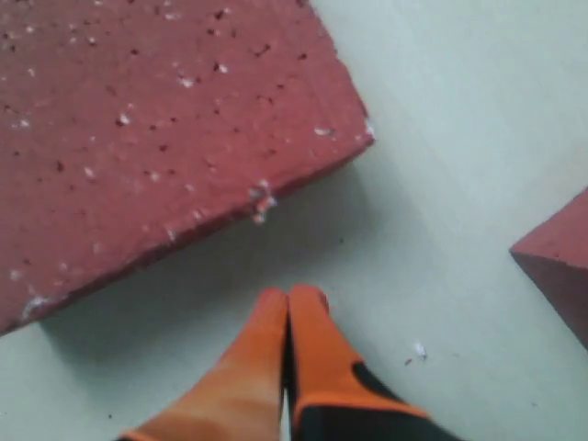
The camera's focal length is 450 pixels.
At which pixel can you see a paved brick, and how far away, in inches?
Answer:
[560, 262], 4.8 inches
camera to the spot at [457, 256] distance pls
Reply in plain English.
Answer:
Depth: 5.9 inches.
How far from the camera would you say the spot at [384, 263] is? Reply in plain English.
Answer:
5.9 inches or so.
